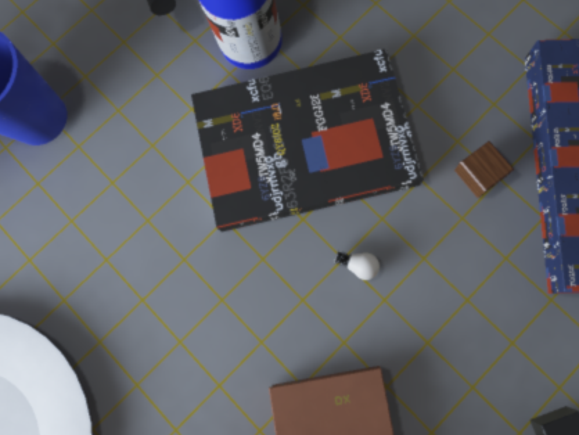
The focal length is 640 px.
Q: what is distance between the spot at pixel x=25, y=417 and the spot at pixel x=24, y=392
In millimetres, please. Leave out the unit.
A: 19
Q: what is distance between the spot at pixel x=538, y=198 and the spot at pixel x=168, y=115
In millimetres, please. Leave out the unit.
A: 325
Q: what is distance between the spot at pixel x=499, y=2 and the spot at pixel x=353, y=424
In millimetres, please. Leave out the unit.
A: 380
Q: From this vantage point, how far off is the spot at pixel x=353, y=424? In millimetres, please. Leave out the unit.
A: 485
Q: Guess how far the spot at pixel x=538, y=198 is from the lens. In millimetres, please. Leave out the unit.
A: 526
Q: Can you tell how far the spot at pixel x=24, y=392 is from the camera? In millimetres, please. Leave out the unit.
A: 531
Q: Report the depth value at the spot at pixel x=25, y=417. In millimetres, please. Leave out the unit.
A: 528
